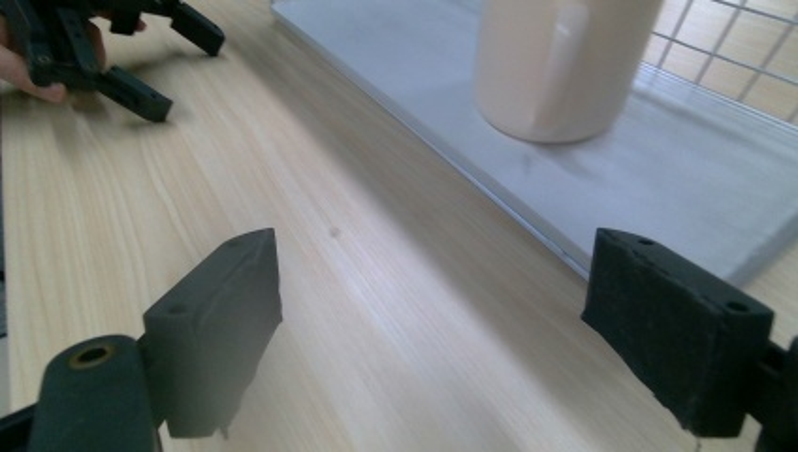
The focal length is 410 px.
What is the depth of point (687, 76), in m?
0.265
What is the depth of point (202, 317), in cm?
6.5
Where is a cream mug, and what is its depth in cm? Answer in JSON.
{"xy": [561, 49], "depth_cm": 17.2}
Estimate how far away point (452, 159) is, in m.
0.232
